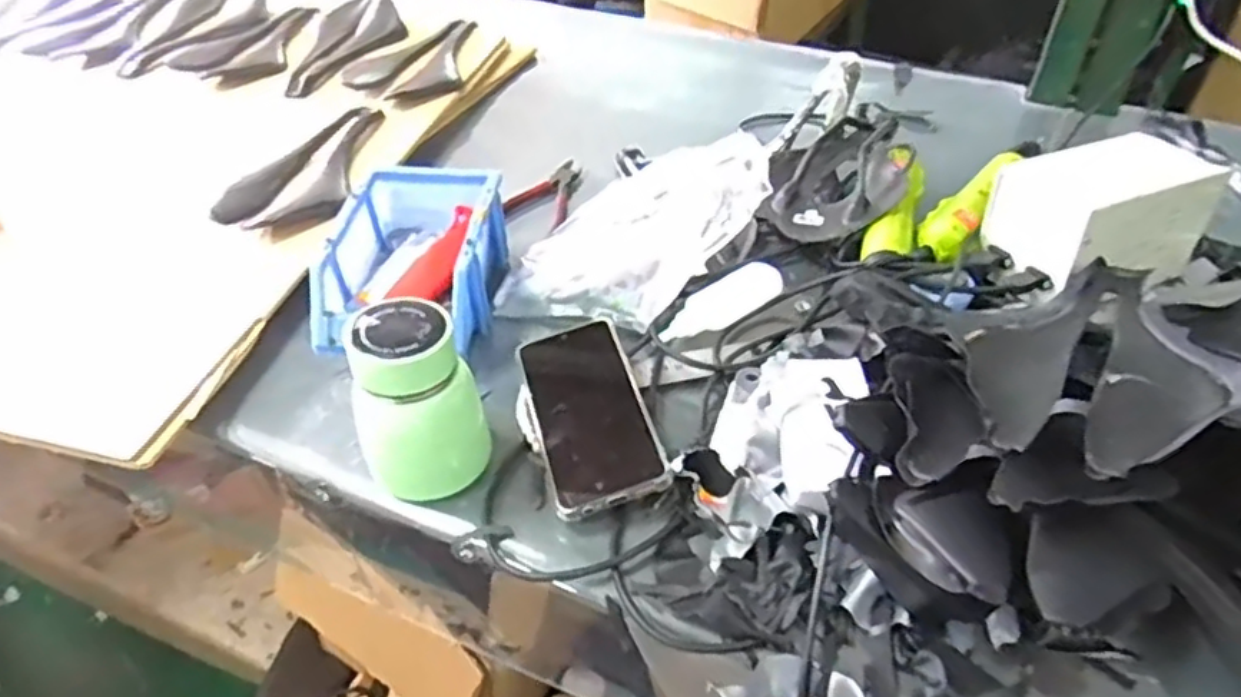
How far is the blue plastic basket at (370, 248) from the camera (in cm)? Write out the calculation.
Edges: (311, 268), (508, 268)
Physical size ≈ 15.9 cm
Size in pixels = 508 - 311 = 197 px
Focal length ≈ 820 px
Distance = focal length * physical size / size in pixels = 820 * 15.9 / 197 = 66.2 cm
